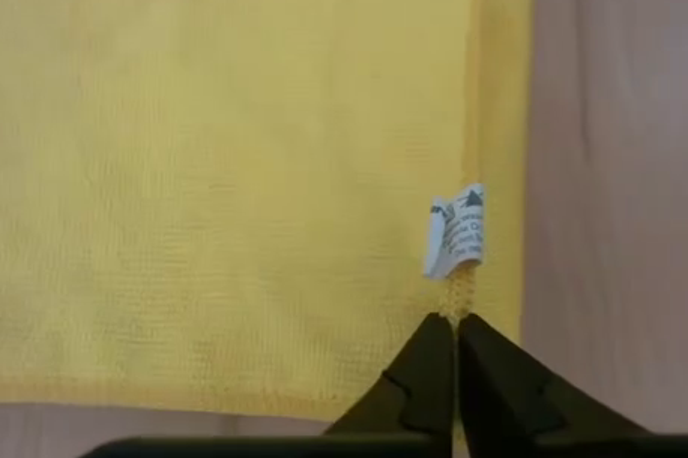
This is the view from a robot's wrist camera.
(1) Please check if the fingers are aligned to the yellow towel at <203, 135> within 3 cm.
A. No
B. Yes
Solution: A
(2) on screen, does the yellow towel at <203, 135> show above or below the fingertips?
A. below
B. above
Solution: B
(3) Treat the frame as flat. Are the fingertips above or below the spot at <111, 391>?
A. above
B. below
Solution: A
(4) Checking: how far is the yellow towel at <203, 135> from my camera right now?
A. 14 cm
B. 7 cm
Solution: A
